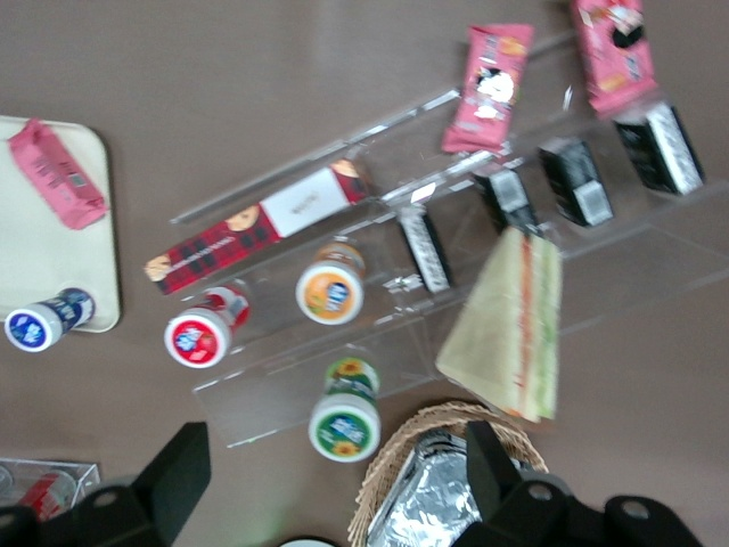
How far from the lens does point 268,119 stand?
500 millimetres

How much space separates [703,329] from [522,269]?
0.359 meters

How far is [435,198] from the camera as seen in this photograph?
512 mm

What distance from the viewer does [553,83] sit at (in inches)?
18.37

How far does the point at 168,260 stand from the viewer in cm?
44.0

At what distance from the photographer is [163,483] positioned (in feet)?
0.353

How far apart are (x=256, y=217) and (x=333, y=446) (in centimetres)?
22.0

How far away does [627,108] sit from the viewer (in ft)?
1.323

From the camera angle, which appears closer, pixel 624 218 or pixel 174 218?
pixel 624 218

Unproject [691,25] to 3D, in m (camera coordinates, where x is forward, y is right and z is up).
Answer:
(0.445, 0.329, 0.254)

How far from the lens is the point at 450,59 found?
0.470 m

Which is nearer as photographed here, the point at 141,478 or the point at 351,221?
the point at 141,478

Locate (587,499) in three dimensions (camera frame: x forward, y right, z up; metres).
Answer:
(0.628, 0.315, -0.326)

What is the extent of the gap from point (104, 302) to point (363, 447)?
1.408ft

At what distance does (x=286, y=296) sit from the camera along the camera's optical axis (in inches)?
20.73

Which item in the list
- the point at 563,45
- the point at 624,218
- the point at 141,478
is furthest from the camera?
the point at 624,218

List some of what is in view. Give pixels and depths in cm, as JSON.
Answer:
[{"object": "sandwich", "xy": [513, 331], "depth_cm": 32.3}]

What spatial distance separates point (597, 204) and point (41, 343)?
613 mm
